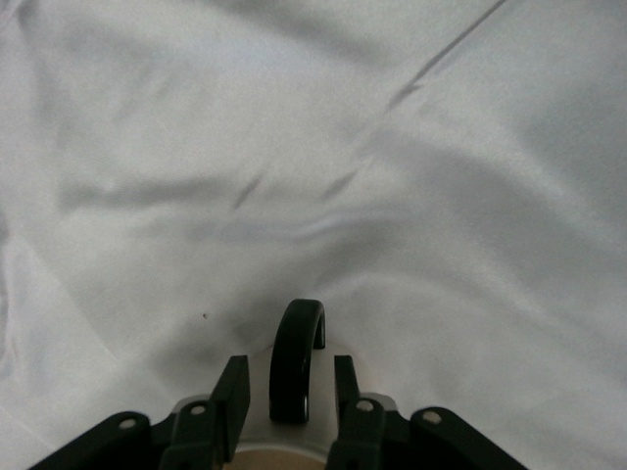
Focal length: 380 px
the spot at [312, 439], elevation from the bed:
8 centimeters
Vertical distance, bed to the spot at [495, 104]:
0 centimeters
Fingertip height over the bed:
6 centimeters
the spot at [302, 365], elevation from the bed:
7 centimeters
